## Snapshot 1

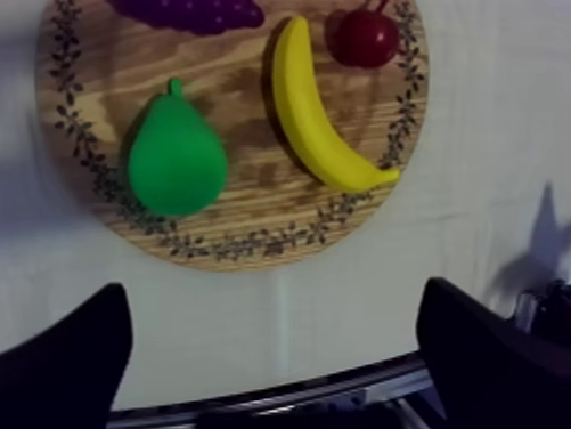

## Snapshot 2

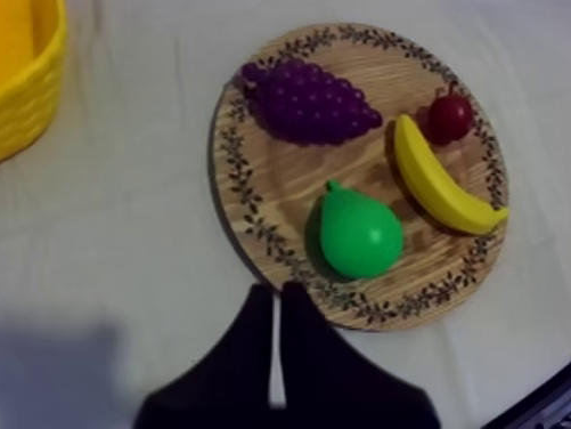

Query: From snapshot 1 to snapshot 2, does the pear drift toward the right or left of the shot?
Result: right
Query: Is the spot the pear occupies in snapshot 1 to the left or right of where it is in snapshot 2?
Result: left
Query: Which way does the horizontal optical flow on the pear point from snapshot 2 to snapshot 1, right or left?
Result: left
